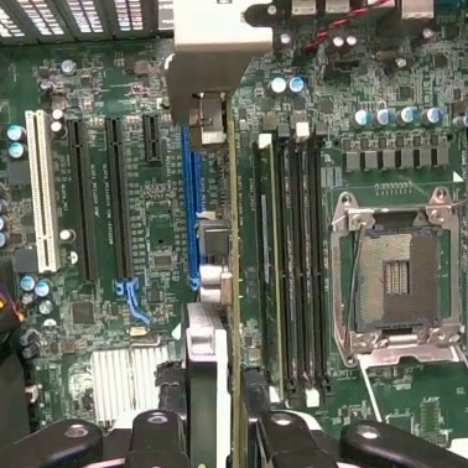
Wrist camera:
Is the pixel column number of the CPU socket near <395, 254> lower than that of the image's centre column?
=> No
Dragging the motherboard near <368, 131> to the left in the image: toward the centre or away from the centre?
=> Toward the centre
